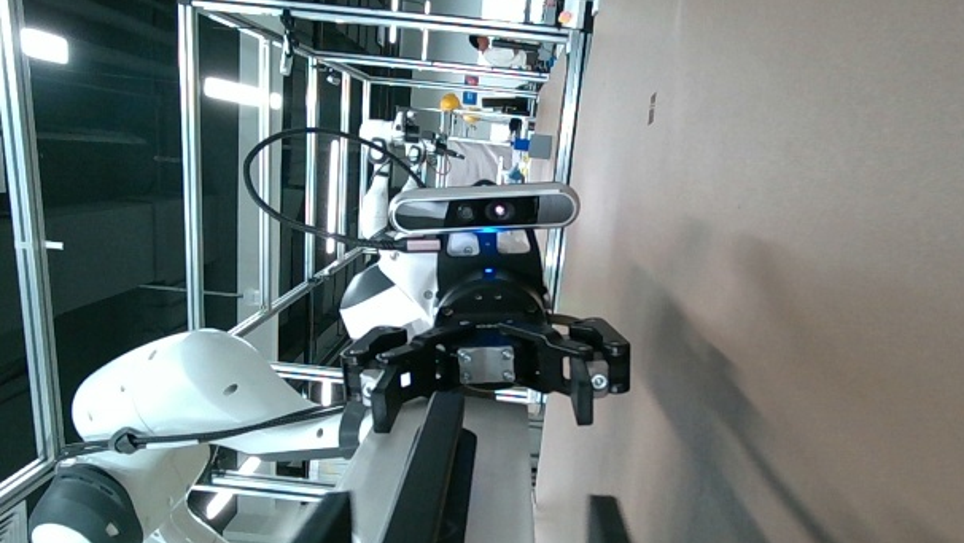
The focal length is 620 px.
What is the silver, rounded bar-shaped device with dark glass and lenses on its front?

It is a camera mounted on a robot arm.

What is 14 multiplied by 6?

84

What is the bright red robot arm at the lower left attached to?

The arm there is white, not red.

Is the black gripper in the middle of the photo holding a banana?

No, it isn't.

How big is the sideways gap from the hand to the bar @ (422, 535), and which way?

1.5 centimeters left.

